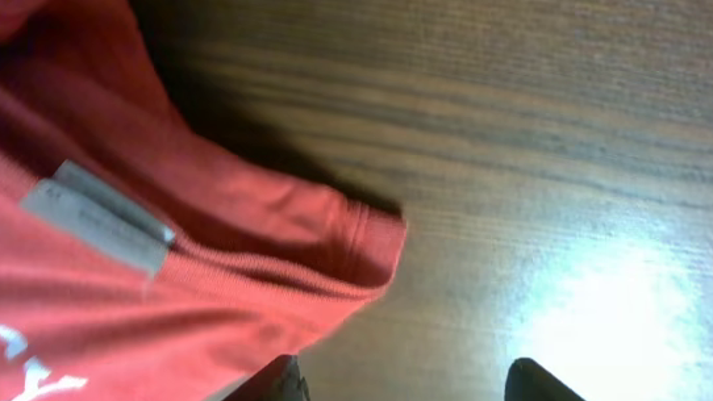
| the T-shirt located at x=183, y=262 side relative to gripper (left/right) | left |
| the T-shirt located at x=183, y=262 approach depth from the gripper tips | 5 cm |
